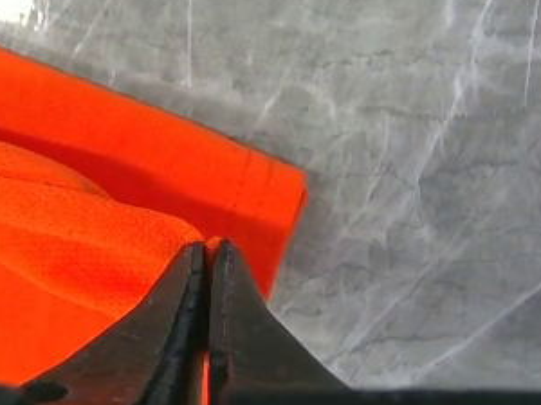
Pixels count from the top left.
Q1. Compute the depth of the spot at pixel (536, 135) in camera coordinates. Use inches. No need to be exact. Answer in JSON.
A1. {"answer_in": 8}

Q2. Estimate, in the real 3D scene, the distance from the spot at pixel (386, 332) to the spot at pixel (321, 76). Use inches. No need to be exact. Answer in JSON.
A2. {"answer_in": 3}

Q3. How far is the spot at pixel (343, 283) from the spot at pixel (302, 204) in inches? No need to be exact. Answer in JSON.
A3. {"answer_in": 1}

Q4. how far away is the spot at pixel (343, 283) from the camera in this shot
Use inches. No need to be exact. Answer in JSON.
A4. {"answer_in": 8}

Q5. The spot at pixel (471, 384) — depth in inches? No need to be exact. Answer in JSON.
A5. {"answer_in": 9}

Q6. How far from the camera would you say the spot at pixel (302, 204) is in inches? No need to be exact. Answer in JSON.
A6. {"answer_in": 8}

